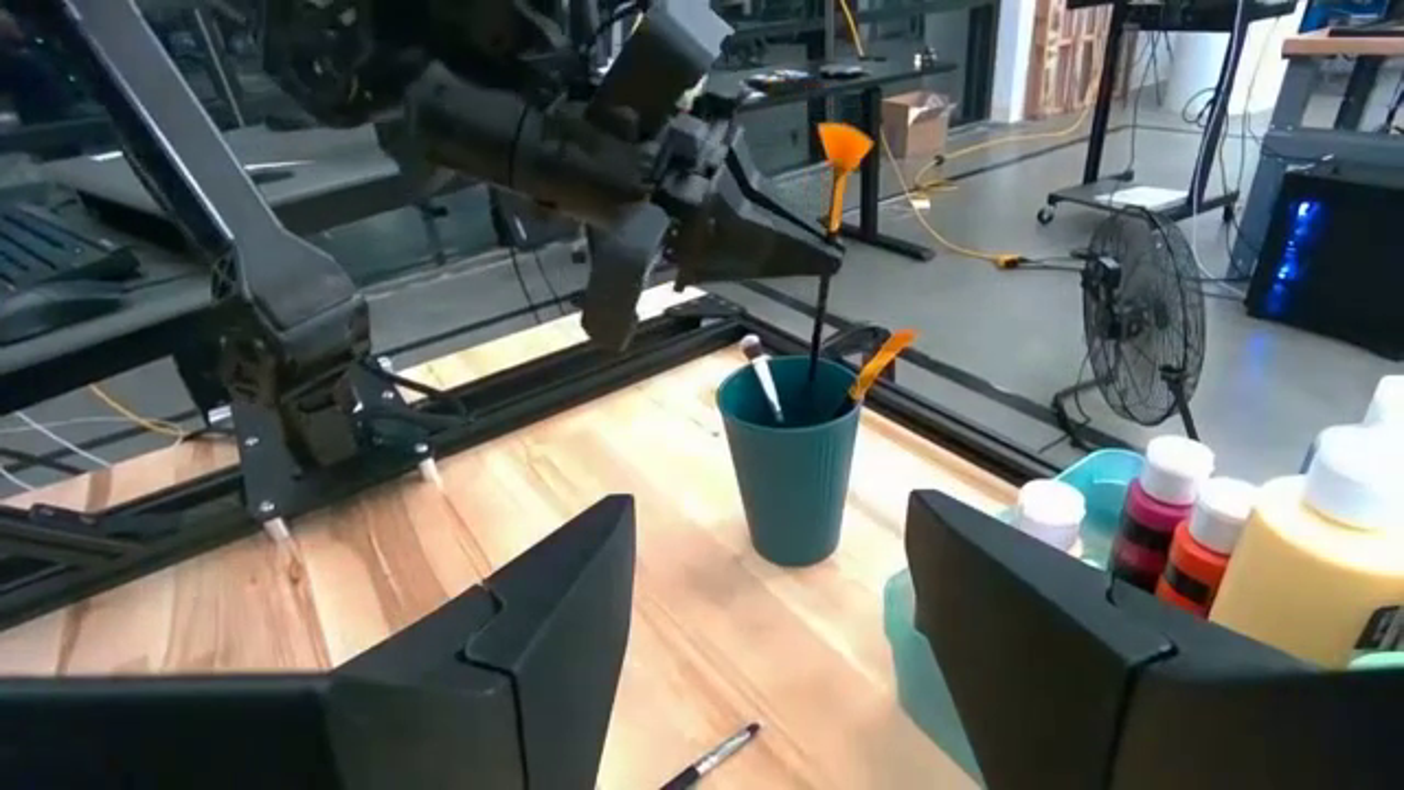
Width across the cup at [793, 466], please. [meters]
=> about 0.066 m
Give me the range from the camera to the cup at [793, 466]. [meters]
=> about 0.380 m
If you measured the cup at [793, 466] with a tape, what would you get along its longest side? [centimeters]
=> about 12.7 cm
